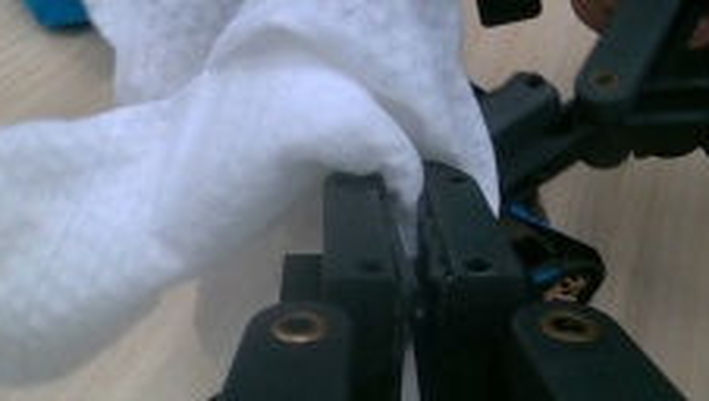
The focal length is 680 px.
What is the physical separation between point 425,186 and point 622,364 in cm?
3.9

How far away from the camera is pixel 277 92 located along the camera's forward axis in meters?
0.098

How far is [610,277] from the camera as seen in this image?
25.3 centimetres

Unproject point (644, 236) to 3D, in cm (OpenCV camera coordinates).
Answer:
(11.3, 1.4, 27.1)

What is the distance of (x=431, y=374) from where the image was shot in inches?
3.19

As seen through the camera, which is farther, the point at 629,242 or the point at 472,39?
the point at 472,39

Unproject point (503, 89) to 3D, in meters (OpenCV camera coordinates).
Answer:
(0.026, -0.020, 0.121)

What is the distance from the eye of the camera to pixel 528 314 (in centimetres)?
7.3

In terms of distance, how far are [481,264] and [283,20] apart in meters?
0.047

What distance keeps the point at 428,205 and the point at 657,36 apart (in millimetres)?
59

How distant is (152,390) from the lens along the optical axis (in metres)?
0.186

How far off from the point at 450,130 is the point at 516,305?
0.032m

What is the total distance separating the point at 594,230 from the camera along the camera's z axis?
0.267 m

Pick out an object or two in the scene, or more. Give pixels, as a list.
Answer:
- white wet wipe [180, 142]

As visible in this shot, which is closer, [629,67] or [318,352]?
[318,352]

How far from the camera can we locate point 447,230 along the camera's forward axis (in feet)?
0.274

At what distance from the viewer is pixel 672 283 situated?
25.8cm

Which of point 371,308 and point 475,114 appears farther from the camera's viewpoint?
point 475,114
